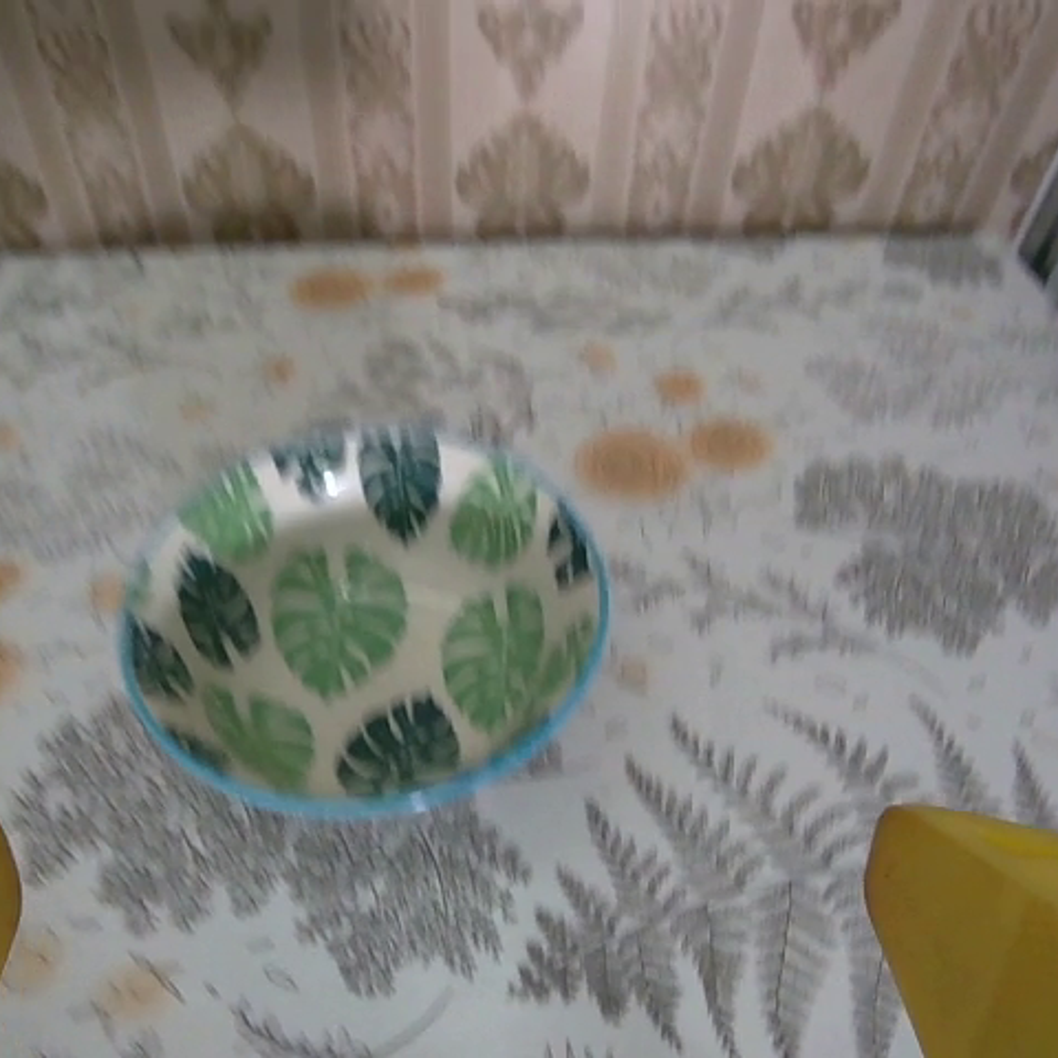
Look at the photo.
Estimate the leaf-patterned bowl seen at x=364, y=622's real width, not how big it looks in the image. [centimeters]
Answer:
11.9 cm wide.
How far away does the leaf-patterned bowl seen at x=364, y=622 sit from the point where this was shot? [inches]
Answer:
10.5 in from the camera.
